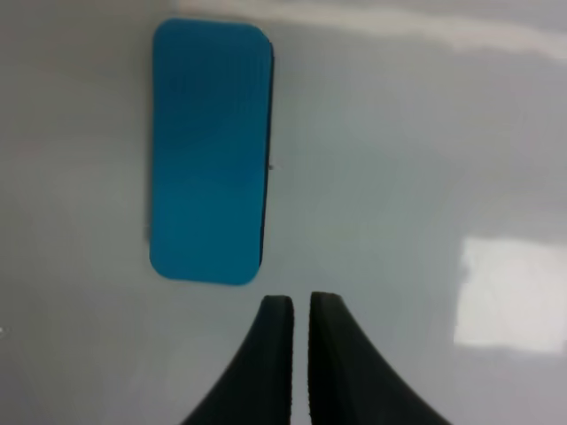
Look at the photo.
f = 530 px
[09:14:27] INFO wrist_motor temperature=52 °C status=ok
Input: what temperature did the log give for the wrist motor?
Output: the log gave the wrist motor temperature as 52 °c.
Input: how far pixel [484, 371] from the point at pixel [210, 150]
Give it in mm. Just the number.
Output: 171
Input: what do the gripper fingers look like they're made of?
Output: maybe black plastic or rubber
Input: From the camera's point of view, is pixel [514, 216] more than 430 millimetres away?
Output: no
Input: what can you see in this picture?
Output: there's a flat blue rectangular object with rounded corners on a pale surface, a bright white patch to the right, and two dark gripper fingers at the bottom.
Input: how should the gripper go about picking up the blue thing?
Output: line the fingers up across its narrower side, close them gently on the long edges, and lift slowly.
